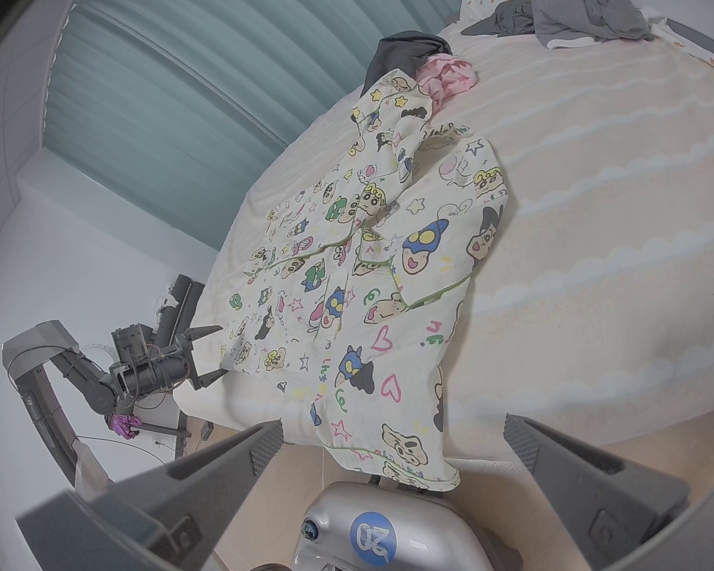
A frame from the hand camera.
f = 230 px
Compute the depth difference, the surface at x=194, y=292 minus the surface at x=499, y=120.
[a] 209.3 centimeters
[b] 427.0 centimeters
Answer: [a]
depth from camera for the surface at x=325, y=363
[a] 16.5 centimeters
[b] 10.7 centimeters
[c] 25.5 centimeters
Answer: [c]
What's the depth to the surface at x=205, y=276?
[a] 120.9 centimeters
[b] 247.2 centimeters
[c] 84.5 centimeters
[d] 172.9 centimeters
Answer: [b]
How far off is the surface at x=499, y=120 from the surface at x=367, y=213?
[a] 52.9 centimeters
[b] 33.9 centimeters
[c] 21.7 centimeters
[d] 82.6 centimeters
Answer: [c]
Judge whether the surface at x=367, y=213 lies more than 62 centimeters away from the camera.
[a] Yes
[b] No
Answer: [b]
